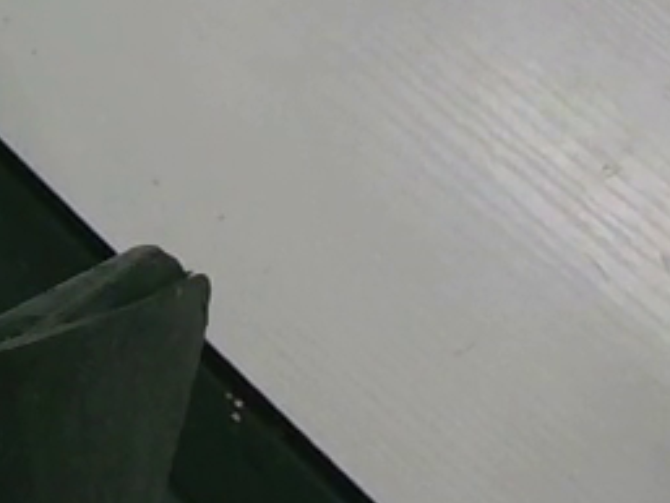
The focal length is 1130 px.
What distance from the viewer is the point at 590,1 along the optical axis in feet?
0.984

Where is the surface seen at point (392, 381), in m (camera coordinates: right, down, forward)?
(0.019, 0.039, 0.349)

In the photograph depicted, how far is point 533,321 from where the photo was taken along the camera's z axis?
32.1 cm

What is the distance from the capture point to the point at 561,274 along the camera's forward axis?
314 millimetres

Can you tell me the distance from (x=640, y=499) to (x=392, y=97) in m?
0.136

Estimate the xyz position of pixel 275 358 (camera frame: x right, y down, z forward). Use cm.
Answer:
(-1.7, 3.3, 37.2)

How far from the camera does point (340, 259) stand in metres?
0.355

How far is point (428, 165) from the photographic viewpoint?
334mm

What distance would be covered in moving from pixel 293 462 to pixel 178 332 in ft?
0.756

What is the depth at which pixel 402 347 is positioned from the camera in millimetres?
345

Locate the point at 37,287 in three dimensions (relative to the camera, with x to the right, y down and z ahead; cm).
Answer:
(-10.2, 1.1, 42.6)

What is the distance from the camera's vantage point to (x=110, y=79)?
398 mm

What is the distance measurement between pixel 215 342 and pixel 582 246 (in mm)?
133

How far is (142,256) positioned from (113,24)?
268 mm

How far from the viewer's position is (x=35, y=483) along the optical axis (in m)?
0.110

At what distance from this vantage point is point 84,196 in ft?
1.345
